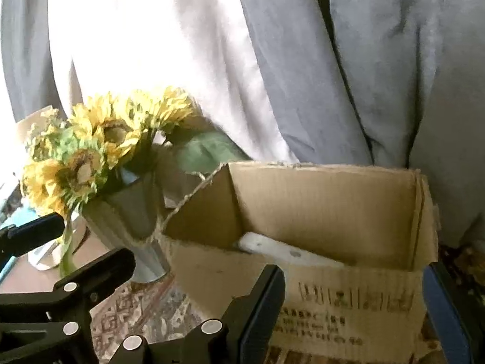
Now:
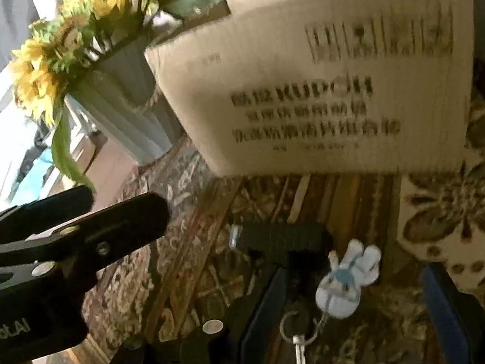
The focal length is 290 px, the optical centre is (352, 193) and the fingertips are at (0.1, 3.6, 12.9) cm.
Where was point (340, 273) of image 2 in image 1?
out of view
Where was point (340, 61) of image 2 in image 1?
[322, 305]
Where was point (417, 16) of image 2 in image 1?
[386, 292]
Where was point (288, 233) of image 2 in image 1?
out of view
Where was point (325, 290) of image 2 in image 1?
out of view
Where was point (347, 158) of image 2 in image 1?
[320, 348]
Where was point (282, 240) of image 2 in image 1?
out of view
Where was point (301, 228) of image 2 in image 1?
out of view
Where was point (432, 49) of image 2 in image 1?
[394, 308]
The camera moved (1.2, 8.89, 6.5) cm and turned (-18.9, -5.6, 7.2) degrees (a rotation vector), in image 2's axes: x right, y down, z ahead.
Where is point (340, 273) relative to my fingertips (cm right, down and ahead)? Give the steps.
In image 1: out of view, so can't triangulate
Estimated depth ≈ 16.3 cm
Right of the camera = (x - centre x) * depth / focal length = (340 - 352) * 16.3 / 290 = -0.7 cm
Down from the camera = (y - centre y) * depth / focal length = (273 - 193) * 16.3 / 290 = 4.5 cm
From the fingertips = (right, down, depth) - fingertips = (-0.7, 4.5, 16.3) - (0.1, 3.6, 12.9) = (-0.8, 0.9, 3.4) cm
Between the fingers? no
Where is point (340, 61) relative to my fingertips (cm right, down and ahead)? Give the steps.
In image 1: (322, 305)
Lens distortion: too large to triangulate
Estimated depth ≈ 15.4 cm
Right of the camera ≈ -0.7 cm
Down from the camera ≈ -7.6 cm
From the fingertips = (right, down, depth) - fingertips = (-0.7, -7.6, 15.4) - (0.1, 3.6, 12.9) = (-0.8, -11.2, 2.5) cm
Between the fingers? no
